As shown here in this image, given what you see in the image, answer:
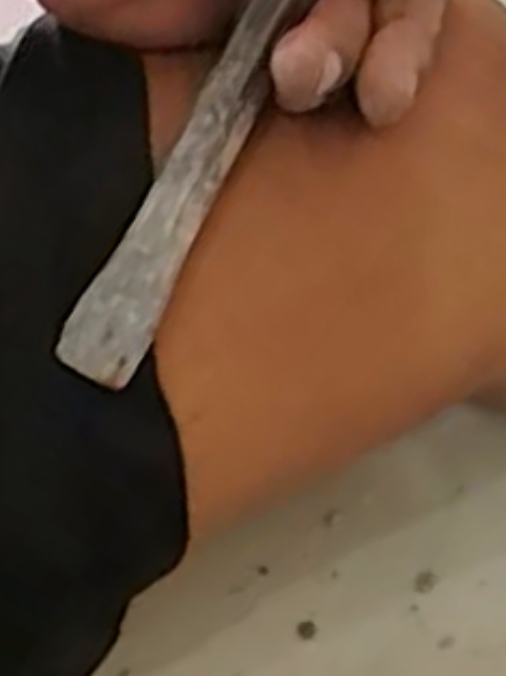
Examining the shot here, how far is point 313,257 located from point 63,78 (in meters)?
0.088

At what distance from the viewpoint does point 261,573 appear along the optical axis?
0.445m

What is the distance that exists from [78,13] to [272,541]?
0.613 feet

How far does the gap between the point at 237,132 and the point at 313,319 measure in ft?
0.199

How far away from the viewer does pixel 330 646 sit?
0.434 metres

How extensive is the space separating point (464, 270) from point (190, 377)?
87 mm

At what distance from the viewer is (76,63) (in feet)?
1.276

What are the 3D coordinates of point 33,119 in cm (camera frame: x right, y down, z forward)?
(-6.2, -6.1, 37.7)

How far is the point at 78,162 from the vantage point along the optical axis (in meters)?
0.373

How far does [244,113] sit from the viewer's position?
35.3cm

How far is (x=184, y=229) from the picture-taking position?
13.70 inches

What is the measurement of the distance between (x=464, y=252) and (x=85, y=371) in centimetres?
11.7

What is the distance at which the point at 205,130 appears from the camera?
0.351 metres

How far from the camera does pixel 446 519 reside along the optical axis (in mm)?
457

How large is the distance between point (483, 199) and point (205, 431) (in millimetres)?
106

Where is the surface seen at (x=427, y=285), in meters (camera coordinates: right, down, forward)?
(0.052, -0.015, 0.384)

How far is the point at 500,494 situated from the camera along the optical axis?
1.518 ft

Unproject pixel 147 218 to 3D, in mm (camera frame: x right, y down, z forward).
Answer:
(-28, -31, 348)
